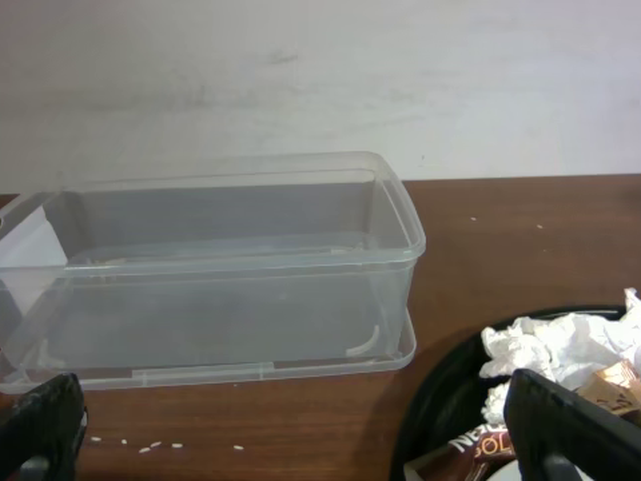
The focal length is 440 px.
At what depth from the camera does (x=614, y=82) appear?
1.861 ft

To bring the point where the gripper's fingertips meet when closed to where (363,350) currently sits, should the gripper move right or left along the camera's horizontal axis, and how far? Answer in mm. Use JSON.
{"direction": "right", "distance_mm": 38}

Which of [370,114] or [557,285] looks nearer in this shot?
[557,285]

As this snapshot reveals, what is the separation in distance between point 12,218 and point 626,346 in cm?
46.4

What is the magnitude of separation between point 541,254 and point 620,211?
6.36 inches

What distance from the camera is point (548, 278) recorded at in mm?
420

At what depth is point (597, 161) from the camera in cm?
62.2

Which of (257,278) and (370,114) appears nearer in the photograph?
(257,278)

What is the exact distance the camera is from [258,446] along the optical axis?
26.9 cm

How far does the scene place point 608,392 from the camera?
0.876 ft

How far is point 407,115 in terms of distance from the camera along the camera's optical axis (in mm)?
583

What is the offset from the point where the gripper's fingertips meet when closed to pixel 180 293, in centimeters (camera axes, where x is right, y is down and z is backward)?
(-8.5, 0.0, -18.1)

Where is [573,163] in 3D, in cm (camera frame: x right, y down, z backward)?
(35.5, -10.8, -62.4)

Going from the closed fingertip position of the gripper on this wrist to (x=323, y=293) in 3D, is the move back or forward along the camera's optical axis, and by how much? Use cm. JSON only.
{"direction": "forward", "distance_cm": 19.1}

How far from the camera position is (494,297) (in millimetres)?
397

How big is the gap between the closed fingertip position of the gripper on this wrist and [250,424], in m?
0.211

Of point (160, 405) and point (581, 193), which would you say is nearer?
point (160, 405)

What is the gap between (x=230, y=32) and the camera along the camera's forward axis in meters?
0.524

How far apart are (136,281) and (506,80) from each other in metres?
0.515

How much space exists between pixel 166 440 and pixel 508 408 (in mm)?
243

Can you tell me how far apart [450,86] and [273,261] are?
0.415m

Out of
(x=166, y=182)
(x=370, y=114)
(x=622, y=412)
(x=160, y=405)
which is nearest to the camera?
(x=622, y=412)

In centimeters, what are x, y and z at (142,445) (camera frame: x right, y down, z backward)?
(-11.4, 13.1, -26.9)

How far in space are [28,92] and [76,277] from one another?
43.5cm

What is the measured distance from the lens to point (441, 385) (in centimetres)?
29.0

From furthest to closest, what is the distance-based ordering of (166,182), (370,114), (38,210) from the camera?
(370,114) > (166,182) > (38,210)

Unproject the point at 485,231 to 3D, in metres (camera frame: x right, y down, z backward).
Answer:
(0.185, -0.010, -0.499)
